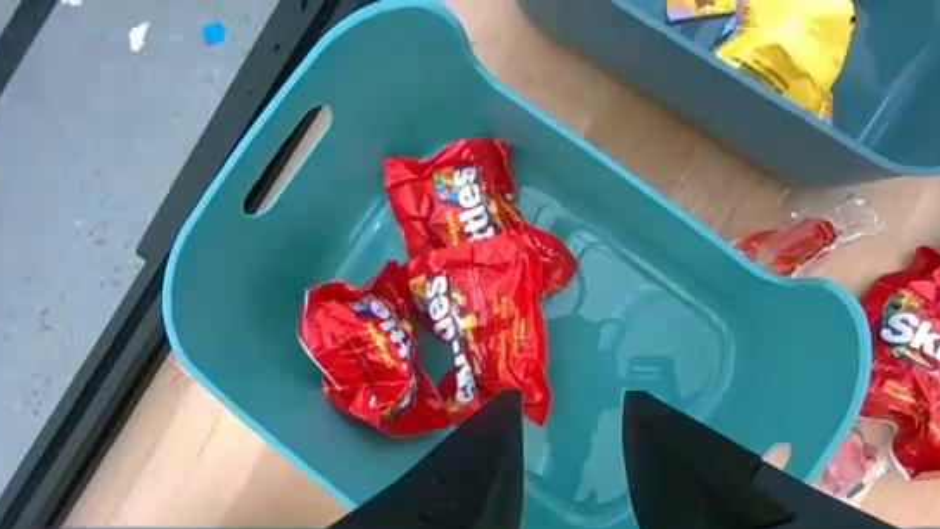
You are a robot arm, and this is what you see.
Sweeping across the image from its left edge, which of the red candy packet located at <358, 336> or the yellow packet located at <788, 45> would the gripper draw level with first? the red candy packet
If a caption for this image read 'the yellow packet located at <788, 45> is on the right, the red candy packet located at <358, 336> is on the left', would the caption contain an error? no
